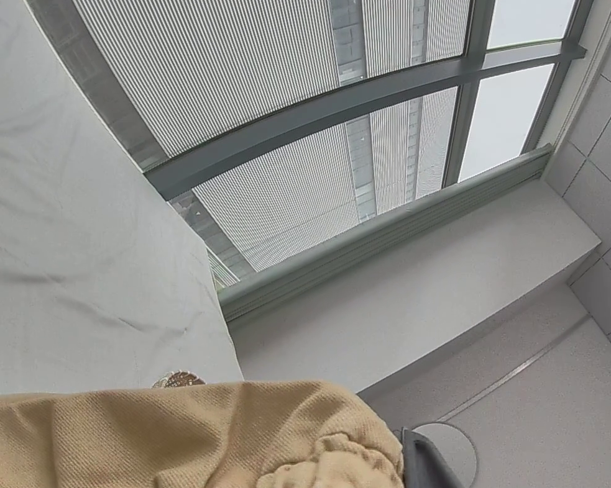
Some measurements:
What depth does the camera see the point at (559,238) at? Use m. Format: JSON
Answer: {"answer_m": 1.974}
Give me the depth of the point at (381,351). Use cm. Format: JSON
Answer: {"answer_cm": 190.3}
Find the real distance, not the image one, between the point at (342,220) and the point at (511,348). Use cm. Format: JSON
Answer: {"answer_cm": 185.9}
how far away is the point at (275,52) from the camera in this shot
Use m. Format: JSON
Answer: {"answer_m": 1.187}
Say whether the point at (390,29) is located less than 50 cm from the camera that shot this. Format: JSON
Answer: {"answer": false}
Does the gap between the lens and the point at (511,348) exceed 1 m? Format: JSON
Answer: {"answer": true}
